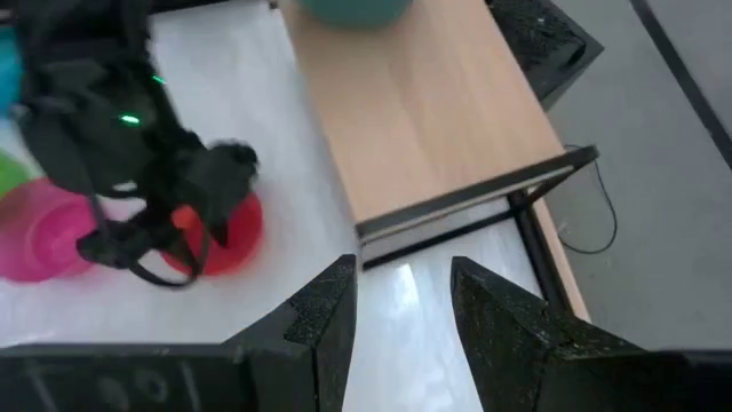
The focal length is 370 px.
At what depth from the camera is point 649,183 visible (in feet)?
4.634

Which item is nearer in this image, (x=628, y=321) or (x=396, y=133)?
(x=396, y=133)

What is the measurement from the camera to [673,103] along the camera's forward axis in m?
1.530

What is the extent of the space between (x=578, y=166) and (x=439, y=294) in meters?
0.221

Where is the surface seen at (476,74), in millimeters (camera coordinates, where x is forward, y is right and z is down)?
(341, 98, -123)

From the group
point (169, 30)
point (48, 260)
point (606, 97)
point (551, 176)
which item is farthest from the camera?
point (606, 97)

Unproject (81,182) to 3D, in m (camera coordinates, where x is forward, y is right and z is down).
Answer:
(0.259, -0.204, -0.018)

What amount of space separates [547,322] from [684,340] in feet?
5.340

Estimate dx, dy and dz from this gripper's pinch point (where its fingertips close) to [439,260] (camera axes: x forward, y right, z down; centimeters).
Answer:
(35.1, 7.6, 4.6)

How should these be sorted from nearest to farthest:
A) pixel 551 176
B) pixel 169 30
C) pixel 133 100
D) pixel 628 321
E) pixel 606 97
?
pixel 133 100 → pixel 551 176 → pixel 169 30 → pixel 628 321 → pixel 606 97

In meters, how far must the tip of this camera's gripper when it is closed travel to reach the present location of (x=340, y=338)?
0.036

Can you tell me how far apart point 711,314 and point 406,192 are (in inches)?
61.39

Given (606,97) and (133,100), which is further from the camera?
(606,97)

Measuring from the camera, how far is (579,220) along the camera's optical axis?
4.414ft

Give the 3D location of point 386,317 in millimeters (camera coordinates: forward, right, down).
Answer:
(438, 19, 129)

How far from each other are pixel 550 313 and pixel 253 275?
0.418 m

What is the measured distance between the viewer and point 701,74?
62.22 inches

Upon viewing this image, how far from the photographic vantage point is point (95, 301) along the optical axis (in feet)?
1.387

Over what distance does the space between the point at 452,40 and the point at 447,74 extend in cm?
3.8

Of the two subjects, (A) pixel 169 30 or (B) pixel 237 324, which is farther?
(A) pixel 169 30

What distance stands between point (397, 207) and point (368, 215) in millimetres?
24

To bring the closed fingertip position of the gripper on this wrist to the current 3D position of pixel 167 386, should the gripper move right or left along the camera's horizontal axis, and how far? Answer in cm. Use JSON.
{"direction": "left", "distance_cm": 3.0}

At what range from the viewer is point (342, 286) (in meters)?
0.082

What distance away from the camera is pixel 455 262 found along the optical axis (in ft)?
0.325

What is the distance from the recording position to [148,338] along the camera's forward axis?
41.6cm

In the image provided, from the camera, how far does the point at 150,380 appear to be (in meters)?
0.035

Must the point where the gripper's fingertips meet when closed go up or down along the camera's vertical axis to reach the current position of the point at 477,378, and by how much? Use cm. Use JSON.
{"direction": "down", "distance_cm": 2.1}
